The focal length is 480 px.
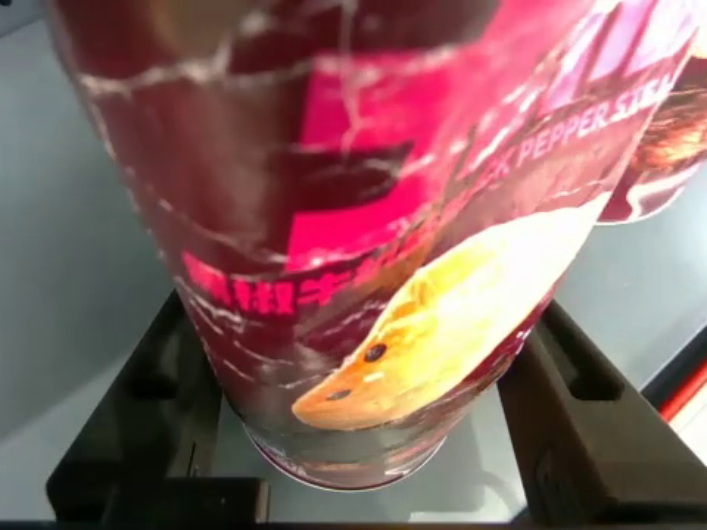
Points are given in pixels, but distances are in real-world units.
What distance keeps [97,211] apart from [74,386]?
0.071 m

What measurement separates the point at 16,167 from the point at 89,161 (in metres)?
0.030

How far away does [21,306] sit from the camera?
0.565 feet

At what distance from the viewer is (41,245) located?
0.182 meters

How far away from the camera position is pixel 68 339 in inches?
6.68

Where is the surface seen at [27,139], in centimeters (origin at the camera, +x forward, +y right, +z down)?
(20.0, -14.3, -5.5)

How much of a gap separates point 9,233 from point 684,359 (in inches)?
10.62

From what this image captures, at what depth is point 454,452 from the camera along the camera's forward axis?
0.172 meters

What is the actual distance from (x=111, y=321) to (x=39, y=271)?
3.7 cm

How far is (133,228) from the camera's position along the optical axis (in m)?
0.189

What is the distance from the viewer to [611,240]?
0.206 m

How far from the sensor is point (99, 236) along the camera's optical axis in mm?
186

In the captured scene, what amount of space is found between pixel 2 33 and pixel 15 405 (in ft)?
0.628

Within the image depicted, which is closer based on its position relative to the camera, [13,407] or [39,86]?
[13,407]

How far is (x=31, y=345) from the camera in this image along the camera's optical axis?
167mm

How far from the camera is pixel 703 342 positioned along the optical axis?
196mm

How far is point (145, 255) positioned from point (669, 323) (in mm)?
209

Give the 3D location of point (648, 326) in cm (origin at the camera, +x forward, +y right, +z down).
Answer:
(19.5, 11.5, 2.4)

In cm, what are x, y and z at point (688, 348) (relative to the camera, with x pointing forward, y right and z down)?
(19.4, 13.0, 3.2)
